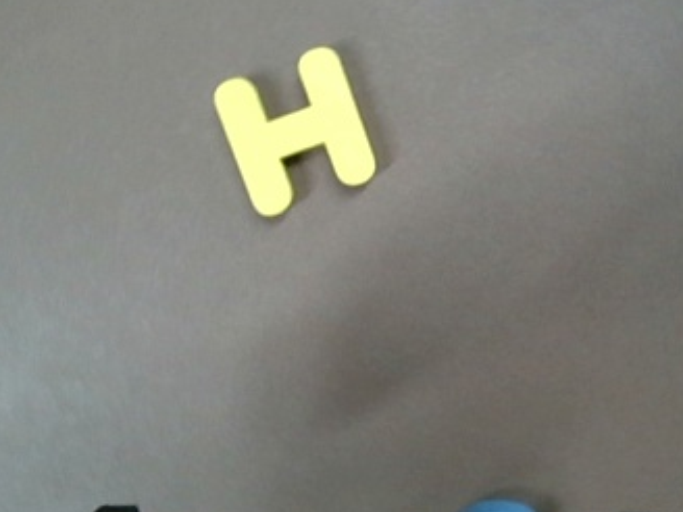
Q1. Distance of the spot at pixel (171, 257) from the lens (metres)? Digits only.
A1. 0.198

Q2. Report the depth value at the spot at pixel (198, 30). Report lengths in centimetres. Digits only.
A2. 19.2

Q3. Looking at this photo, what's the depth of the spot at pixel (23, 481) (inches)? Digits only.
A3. 8.2

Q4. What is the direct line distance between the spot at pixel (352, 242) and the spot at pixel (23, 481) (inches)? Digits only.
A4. 4.0

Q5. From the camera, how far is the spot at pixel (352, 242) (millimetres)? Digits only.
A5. 193

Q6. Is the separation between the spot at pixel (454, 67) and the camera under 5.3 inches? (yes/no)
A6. No.

